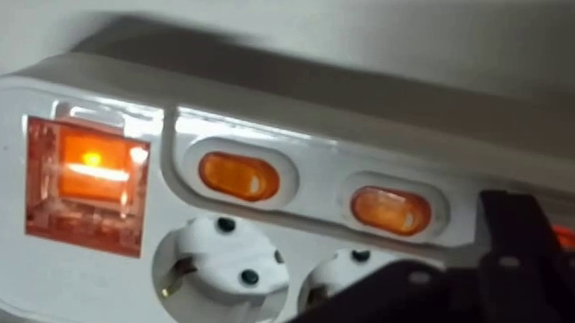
dist the point at x=70, y=286 to the large switch at pixel x=90, y=174?
about 0.039 metres
Depth of the large switch at pixel x=90, y=174 from the viewer?
about 0.199 metres
What is the depth value of the point at x=70, y=286?
about 0.213 metres
Would the point at x=45, y=229 be more than 0.3 metres from the camera in this shot?
nope
